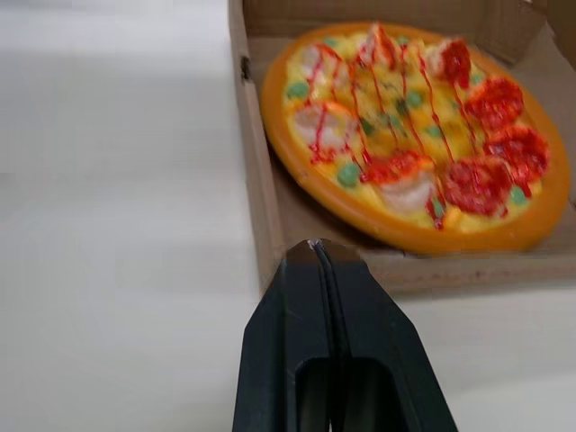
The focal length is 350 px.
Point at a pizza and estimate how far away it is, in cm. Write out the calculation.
Position in the image: (427, 139)
Opposite edges: (278, 106), (550, 154)
Size in pixels = sqrt((550 - 278)**2 + (154 - 106)**2) = 276 px
Physical size ~ 14.5 cm
Depth = focal length * physical size / size in pixels = 350 * 14.5 / 276 = 18.4 cm
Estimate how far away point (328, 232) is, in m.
0.165
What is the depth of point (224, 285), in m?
0.142
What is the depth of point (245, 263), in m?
0.148
